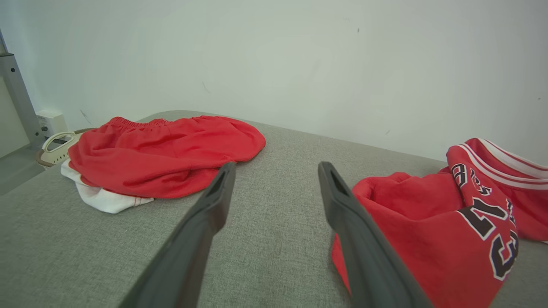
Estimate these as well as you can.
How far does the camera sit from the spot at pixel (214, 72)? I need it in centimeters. 58.3
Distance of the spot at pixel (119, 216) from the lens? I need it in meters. 0.204
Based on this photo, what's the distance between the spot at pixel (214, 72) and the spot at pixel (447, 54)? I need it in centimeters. 61.7
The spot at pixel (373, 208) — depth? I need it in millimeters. 204
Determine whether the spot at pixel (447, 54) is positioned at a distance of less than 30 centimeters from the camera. no
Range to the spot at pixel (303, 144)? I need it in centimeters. 38.9
